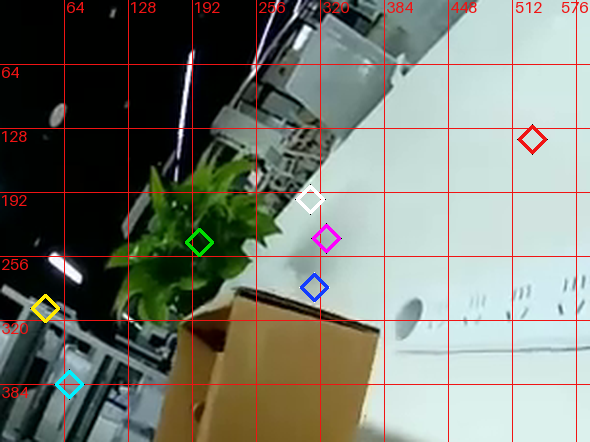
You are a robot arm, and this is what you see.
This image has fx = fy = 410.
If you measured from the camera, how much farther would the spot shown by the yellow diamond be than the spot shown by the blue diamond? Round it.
141 cm
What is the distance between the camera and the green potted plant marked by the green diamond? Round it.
66 cm
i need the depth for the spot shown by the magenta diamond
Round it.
78 cm
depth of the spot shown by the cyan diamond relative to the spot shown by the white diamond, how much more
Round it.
97 cm
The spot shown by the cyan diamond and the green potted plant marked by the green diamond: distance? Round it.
218 cm
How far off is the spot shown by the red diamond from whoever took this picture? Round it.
30 cm
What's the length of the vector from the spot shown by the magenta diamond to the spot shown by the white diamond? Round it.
41 cm
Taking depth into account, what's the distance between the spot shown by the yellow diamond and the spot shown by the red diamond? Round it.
252 cm
